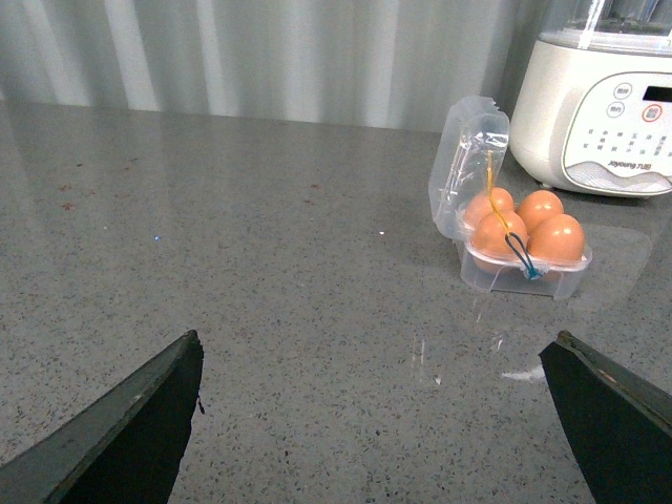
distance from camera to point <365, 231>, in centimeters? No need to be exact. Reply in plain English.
The distance from the camera to point <365, 231> is 42 cm.
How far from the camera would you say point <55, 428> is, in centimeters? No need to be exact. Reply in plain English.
From the lens, point <55, 428> is about 22 cm away.
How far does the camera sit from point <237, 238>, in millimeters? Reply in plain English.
Seen from the camera, point <237, 238> lies at a depth of 399 mm.
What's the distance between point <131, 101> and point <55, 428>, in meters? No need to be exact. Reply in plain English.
The 3D distance between point <131, 101> and point <55, 428> comes to 0.71 m.
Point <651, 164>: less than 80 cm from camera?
yes
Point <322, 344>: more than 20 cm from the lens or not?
yes
